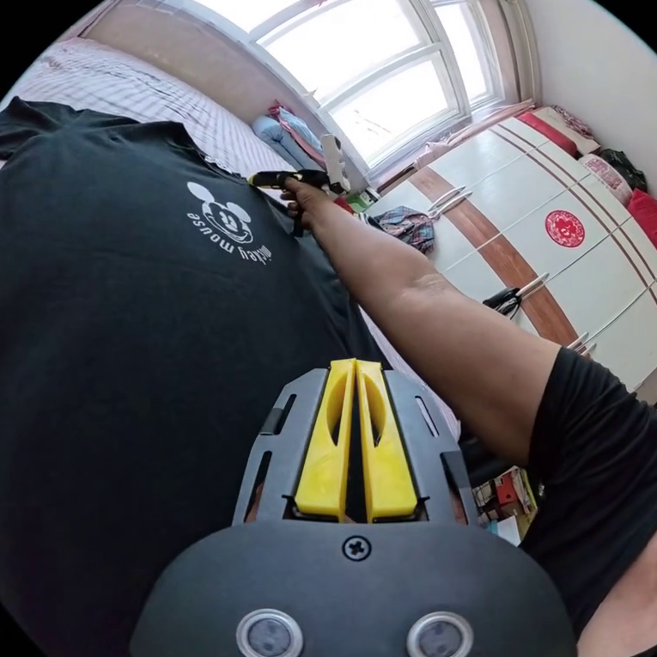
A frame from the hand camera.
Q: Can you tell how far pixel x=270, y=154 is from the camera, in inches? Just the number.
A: 37
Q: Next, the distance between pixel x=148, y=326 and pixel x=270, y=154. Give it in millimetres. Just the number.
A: 1133
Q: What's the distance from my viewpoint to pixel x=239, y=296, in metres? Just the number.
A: 0.23
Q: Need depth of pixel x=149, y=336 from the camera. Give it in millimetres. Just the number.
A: 134
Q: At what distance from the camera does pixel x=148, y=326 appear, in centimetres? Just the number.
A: 14
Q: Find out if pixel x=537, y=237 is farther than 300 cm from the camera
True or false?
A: False.
